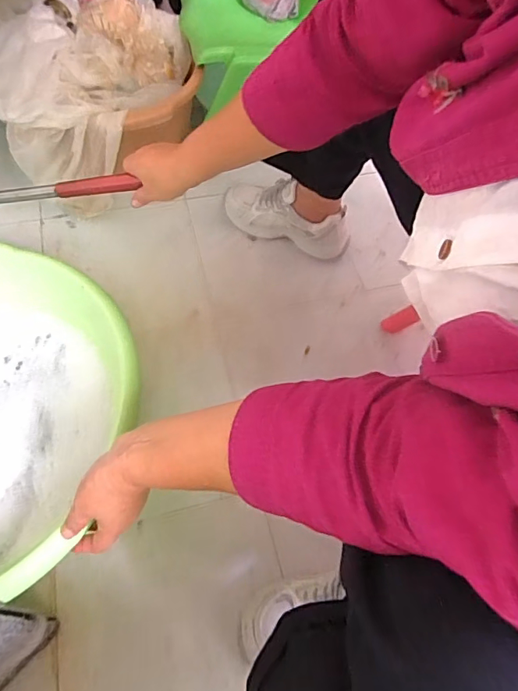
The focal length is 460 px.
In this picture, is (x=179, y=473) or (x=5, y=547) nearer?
(x=179, y=473)

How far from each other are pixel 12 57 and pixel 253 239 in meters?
0.529

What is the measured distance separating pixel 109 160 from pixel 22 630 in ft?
2.270

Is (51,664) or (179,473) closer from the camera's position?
(179,473)

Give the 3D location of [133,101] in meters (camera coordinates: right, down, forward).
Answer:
(-0.225, -0.436, 0.759)

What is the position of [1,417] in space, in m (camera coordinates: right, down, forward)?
(-0.369, 0.096, 0.657)

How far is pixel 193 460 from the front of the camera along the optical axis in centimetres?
41.0

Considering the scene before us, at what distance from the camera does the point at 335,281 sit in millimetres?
910

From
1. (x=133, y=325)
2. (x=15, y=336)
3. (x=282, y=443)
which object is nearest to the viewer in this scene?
(x=282, y=443)

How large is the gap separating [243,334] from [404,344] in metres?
0.290

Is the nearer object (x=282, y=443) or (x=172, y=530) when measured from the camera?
(x=282, y=443)

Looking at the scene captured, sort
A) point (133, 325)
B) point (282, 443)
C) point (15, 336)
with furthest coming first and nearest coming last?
point (133, 325), point (15, 336), point (282, 443)

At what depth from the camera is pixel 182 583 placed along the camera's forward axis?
0.662 metres

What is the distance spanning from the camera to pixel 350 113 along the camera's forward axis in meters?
0.396

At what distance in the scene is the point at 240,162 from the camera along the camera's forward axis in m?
0.508

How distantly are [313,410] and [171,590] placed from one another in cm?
44.4

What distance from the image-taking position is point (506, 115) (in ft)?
0.706

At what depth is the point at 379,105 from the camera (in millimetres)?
372

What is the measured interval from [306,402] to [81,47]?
2.445 ft

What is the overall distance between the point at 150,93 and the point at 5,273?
0.402m

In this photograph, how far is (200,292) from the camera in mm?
861

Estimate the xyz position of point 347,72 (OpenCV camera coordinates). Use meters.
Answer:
(0.070, -0.222, 0.351)

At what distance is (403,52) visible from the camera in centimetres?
30.3
